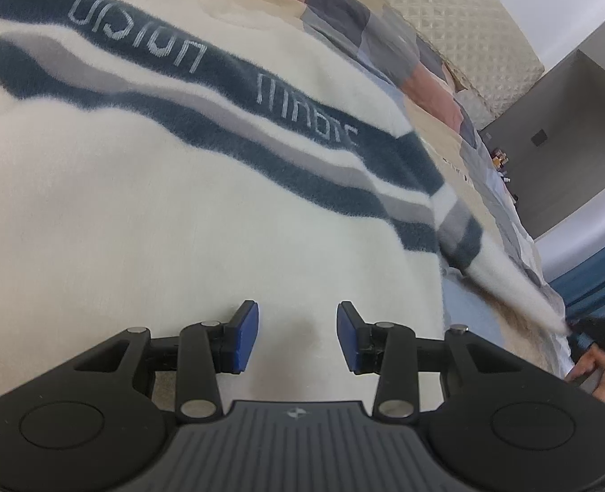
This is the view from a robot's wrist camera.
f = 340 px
- Estimate the camera's range to the quilted cream headboard seen at x=456, y=8. [cm] Format: JSON
- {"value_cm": 88.0}
- Farther one, pixel x=280, y=232 or the grey cabinet seen at x=568, y=138? Format: JSON
- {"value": "grey cabinet seen at x=568, y=138"}
- depth check: pixel x=355, y=239 vs the cream fleece sweater seen at x=142, y=219, which is farther
Format: JSON
- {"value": "pixel x=355, y=239"}
- I need the actual distance from pixel x=259, y=255 to the cream fleece sweater seen at x=142, y=219, not the on-screen one. [cm] Format: JSON
- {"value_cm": 6.9}
- Report the depth value at pixel x=26, y=307. [cm] Format: JSON
- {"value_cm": 10.1}
- i need the depth for pixel x=259, y=255
[cm] Format: JSON
- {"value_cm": 19.3}
- pixel x=501, y=97 or pixel x=110, y=31 nearer to camera
Format: JSON
- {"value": "pixel x=110, y=31"}
